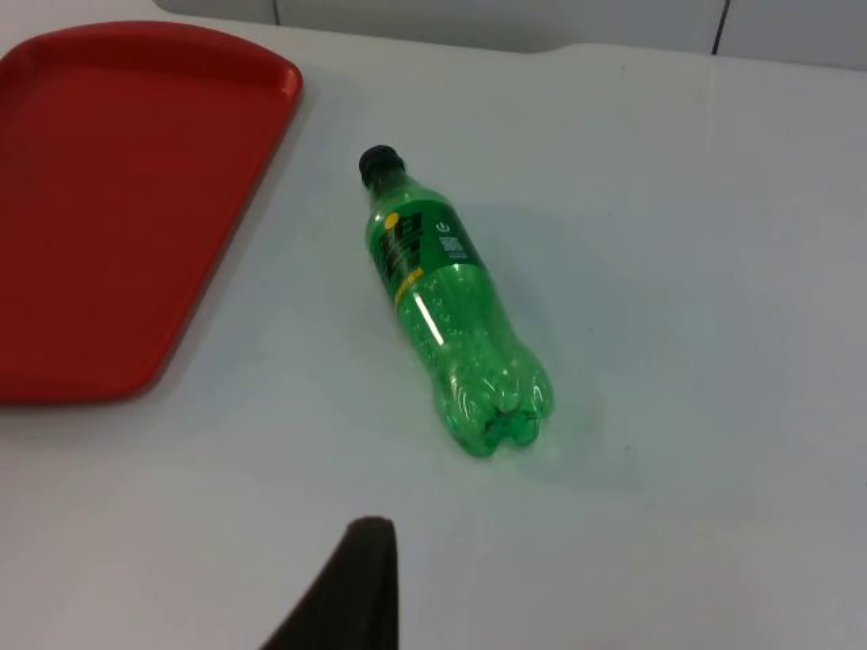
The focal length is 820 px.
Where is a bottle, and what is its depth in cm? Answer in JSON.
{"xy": [492, 386], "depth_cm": 43.8}
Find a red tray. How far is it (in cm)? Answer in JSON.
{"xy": [142, 127], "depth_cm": 65.1}
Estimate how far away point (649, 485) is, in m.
0.444
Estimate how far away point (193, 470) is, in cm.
45.1
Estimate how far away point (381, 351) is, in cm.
50.6
